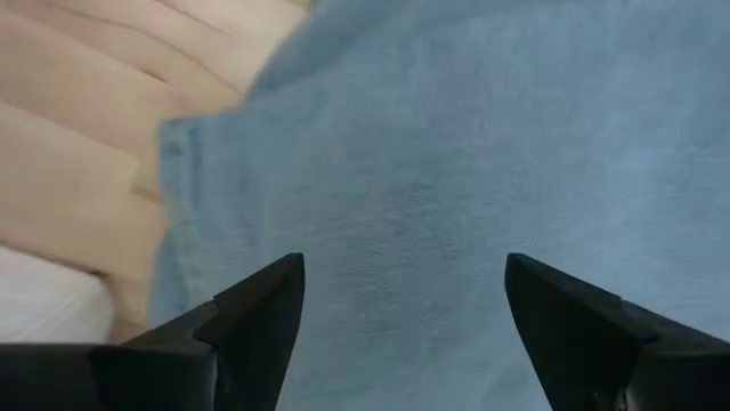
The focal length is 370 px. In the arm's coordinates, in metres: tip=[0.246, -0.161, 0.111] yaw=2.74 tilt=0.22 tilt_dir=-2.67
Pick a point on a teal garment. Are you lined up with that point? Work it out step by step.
Teal garment: at (460, 131)
Where the gripper would land: (359, 204)
Gap right in the picture ≈ 0.059 m
Gap up in the picture ≈ 0.041 m
Picture right, in the arm's axes = (cos(yaw), sin(yaw)) = (cos(2.74), sin(2.74)) = (-0.920, 0.391)
Picture up, in the arm's axes = (-sin(yaw), cos(yaw)) = (-0.391, -0.920)
Move = gap right × picture right + gap up × picture up = 0.059 × (-0.920, 0.391) + 0.041 × (-0.391, -0.920) = (-0.070, -0.015) m
New position = tip + move = (0.246, -0.161) + (-0.070, -0.015) = (0.176, -0.176) m
Length of the move = √((-0.070)² + (-0.015)²) = 0.072 m
Lined up (within 0.02 m)? 0.072 ≥ 0.02, so no
